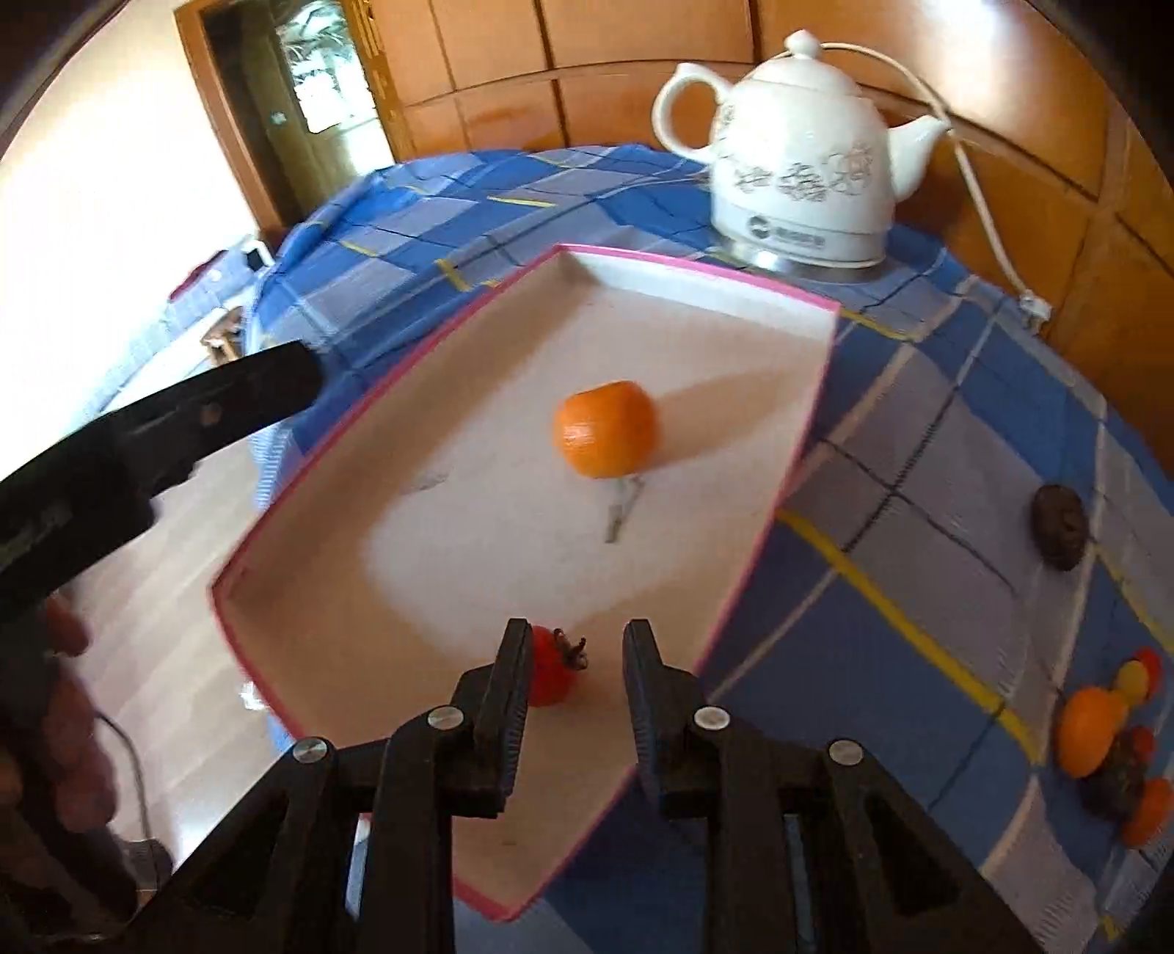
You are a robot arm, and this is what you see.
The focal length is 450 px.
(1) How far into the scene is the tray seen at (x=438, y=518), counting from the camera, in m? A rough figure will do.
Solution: Around 0.19 m
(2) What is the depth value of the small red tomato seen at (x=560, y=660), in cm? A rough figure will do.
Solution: Around 14 cm
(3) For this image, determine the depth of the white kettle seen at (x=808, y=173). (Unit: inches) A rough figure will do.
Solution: Around 8 in
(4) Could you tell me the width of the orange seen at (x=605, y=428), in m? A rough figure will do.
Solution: Around 0.04 m
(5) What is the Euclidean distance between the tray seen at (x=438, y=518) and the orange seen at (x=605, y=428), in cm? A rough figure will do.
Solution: Around 8 cm
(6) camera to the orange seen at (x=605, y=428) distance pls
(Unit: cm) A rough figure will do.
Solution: Around 16 cm
